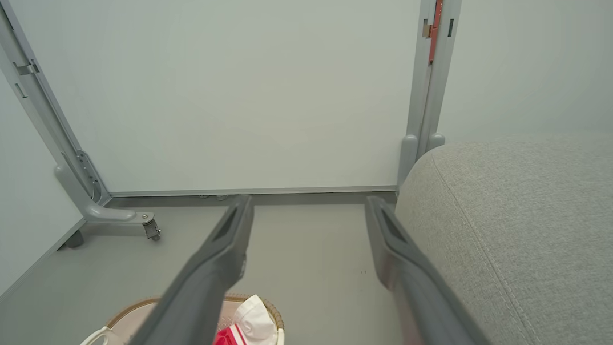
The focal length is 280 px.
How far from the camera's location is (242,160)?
0.816 meters

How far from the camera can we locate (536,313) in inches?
8.69

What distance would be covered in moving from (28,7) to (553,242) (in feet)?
3.545

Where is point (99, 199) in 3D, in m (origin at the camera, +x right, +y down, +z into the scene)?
(-0.678, 0.087, 0.886)

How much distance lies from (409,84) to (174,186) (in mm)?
744

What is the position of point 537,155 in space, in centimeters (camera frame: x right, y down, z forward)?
(31.2, -2.3, 37.7)

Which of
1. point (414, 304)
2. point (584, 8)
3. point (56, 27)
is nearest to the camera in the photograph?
point (414, 304)

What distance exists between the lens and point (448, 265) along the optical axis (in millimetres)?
312

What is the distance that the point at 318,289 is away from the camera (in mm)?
629

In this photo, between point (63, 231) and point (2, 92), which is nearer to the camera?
point (2, 92)

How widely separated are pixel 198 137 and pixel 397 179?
578 mm

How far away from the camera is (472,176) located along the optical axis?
375mm

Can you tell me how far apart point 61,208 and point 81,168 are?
0.558 feet

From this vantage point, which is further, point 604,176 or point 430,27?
point 430,27

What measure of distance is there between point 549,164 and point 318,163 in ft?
1.725

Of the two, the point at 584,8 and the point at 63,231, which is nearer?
the point at 584,8

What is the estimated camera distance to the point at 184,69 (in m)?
0.693

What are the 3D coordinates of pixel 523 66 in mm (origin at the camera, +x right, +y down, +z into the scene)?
(494, -241, 638)

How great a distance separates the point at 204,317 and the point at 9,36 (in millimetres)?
990

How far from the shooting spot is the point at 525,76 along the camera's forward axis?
0.649 meters

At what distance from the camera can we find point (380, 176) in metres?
0.812

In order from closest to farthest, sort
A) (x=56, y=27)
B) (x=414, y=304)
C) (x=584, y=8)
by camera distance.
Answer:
(x=414, y=304)
(x=584, y=8)
(x=56, y=27)

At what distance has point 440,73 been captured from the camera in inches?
26.16
